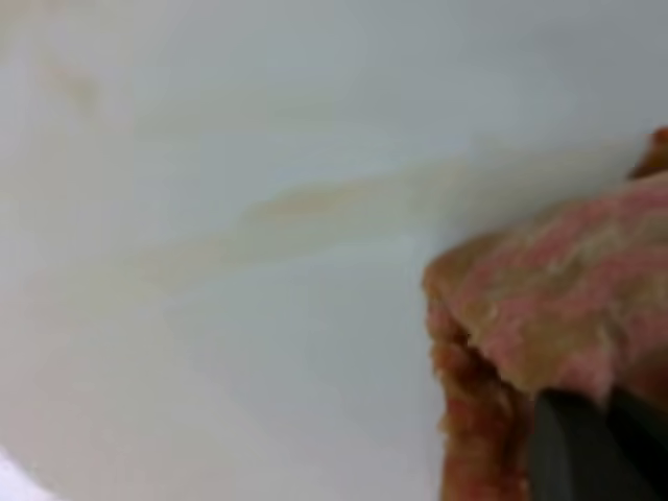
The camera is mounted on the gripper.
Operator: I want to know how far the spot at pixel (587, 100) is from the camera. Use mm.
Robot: Maybe 154 millimetres.
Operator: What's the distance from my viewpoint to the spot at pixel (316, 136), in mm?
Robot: Its depth is about 166 millimetres.
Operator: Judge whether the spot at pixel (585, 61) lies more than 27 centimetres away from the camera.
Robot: no
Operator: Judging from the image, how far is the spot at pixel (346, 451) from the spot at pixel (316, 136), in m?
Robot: Around 0.087 metres.
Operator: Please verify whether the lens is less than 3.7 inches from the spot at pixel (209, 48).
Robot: no
